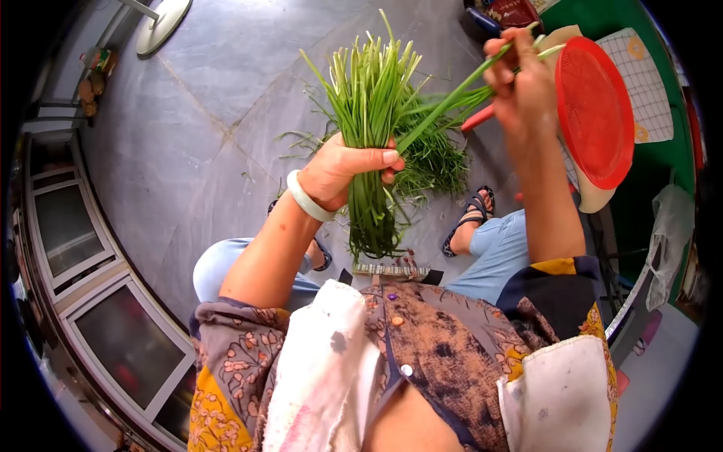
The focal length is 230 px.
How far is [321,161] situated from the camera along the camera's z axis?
0.244 metres

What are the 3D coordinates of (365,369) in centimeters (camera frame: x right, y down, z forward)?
(0.5, 12.2, 16.1)

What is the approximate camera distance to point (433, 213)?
28.29 inches

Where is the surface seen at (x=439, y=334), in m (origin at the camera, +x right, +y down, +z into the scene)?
(0.078, 0.112, 0.198)

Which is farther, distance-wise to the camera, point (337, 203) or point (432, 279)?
point (432, 279)

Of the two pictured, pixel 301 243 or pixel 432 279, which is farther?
pixel 432 279

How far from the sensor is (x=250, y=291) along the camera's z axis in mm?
237

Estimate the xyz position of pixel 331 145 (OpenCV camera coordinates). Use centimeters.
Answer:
(-3.2, -8.5, 25.2)

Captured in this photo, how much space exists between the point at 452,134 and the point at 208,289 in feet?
2.396

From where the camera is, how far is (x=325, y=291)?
200mm

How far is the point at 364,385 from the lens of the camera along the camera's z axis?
149 mm

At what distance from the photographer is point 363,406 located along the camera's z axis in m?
0.135

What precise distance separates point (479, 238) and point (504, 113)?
360 mm

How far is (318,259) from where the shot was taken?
701mm

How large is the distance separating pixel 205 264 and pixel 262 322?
0.133 meters

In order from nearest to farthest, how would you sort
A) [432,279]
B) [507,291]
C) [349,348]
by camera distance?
[349,348], [507,291], [432,279]

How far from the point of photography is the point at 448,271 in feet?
2.456

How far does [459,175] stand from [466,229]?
178mm

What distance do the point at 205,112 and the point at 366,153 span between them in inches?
29.92

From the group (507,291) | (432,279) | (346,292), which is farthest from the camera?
(432,279)

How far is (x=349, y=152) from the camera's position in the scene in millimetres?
235

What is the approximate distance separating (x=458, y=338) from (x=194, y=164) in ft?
3.012
